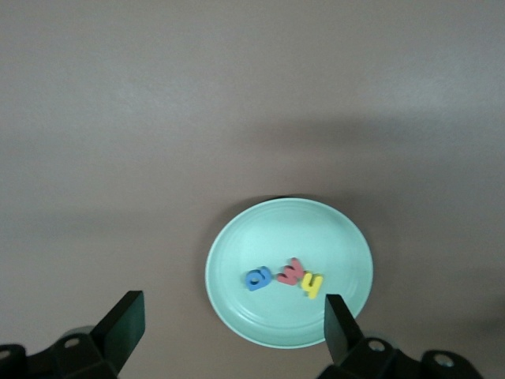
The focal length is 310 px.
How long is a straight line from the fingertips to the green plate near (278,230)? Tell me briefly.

Estimated at 0.216 metres.

